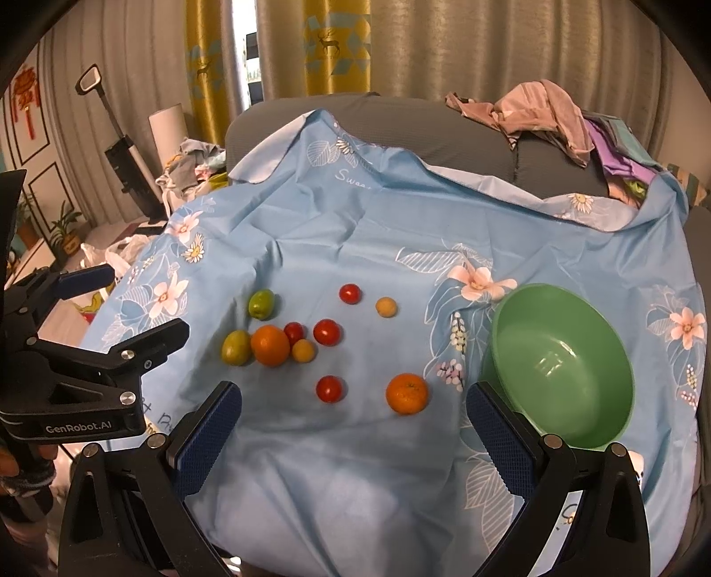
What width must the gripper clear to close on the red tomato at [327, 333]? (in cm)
Roughly 3.2 cm
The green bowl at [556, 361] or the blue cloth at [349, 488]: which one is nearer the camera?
The blue cloth
